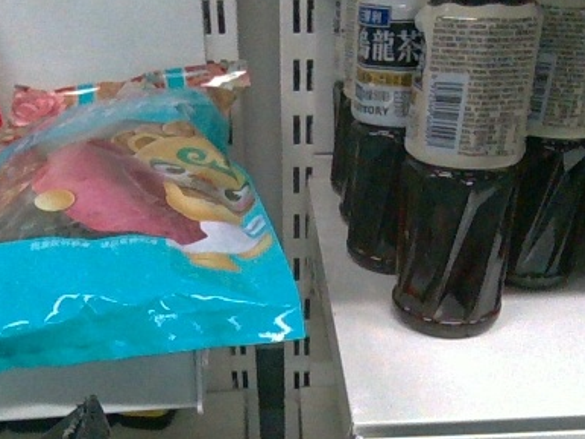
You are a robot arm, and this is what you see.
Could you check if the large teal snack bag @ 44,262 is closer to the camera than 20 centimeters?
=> No.
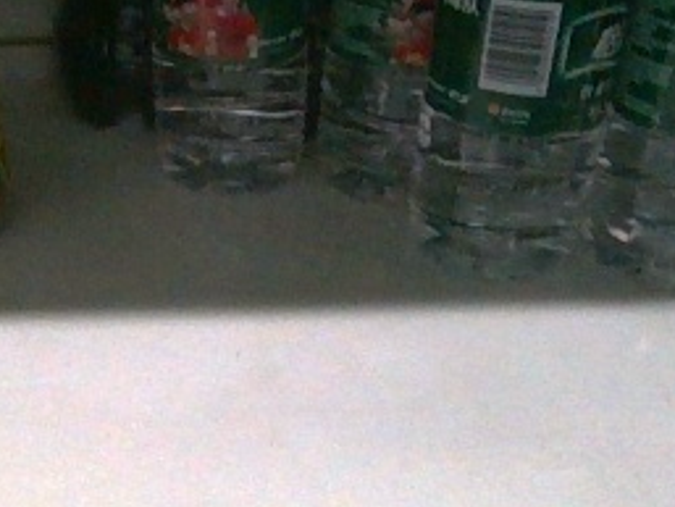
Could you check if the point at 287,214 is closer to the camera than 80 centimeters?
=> Yes.
